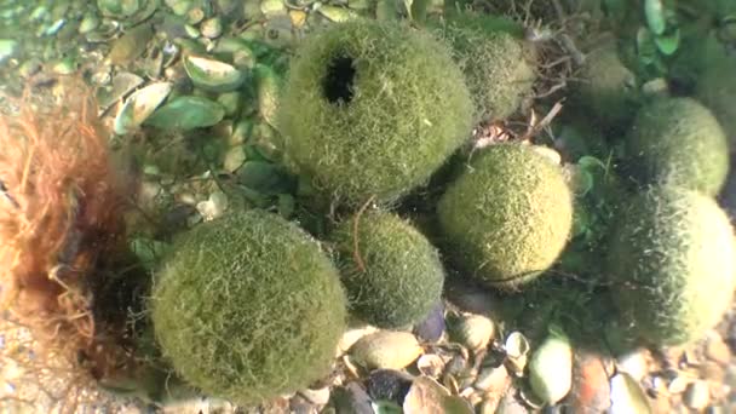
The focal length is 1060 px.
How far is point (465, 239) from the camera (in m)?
0.45
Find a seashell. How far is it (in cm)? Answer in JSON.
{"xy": [187, 114], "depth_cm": 48.1}
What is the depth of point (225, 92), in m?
0.49
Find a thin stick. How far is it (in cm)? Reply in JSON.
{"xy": [356, 235], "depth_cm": 43.0}
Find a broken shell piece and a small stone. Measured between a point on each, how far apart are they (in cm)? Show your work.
Broken shell piece: pixel (552, 368), depth ≈ 48.0 cm
Small stone: pixel (389, 385), depth ≈ 46.3 cm
Offset in the image plane ≈ 7.5 cm
Depth offset = 48.0 − 46.3 = 1.7 cm
Distance = √(offset in the image plane² + depth offset²) = √(7.5² + 1.7²) = 7.7 cm
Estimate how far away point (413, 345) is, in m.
0.47
